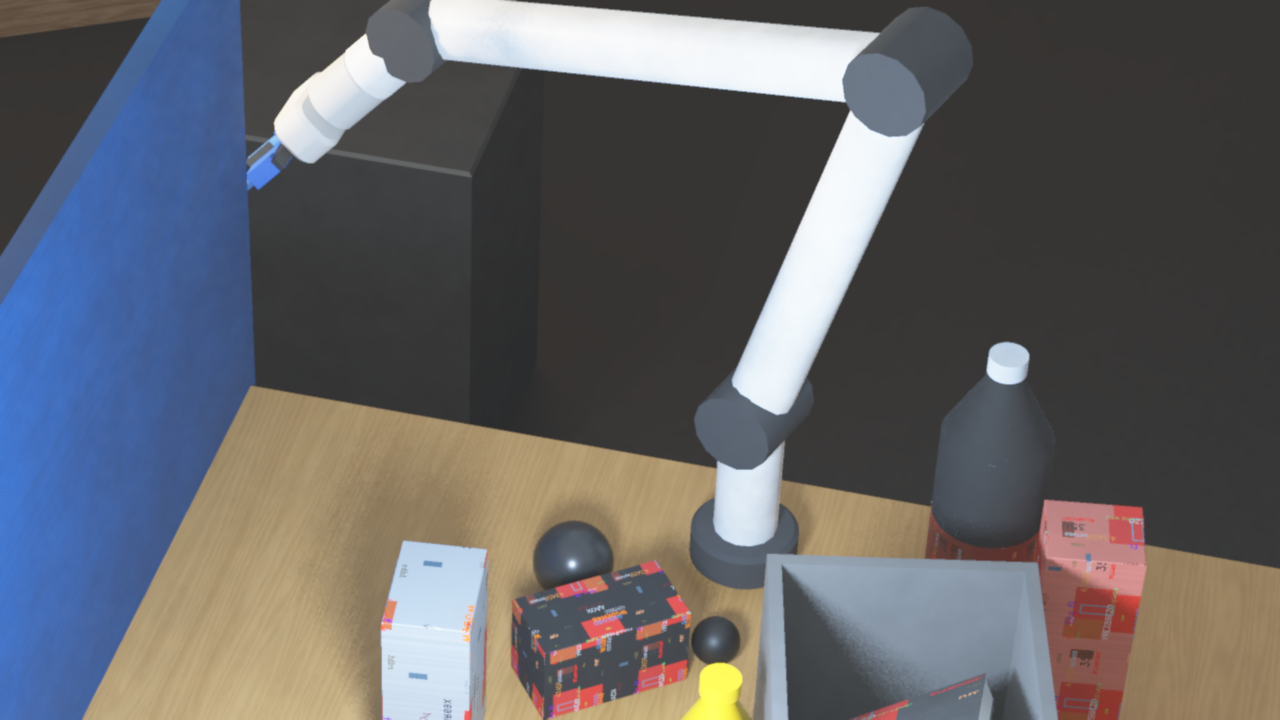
- What's the camera's distance to the ball at pixel (715,640) in m?
= 2.69
- Tell me how far into the scene the point at (416,667) sits, measured from the camera. (in m)
= 2.51
- How far apart are the point at (987,659) and the box at pixel (436,634) in real space, point to point in m?
= 0.42
- Could you check which is nearer to the camera, the point at (1148,532) or the point at (987,659)?
= point at (987,659)
- i need the depth for the box at pixel (436,634)
(in m)
= 2.49
- How far back from the lens is the point at (1127,588) in m?
= 2.52
- Estimate the distance between the camera and the point at (713,571). (in m)
= 2.78
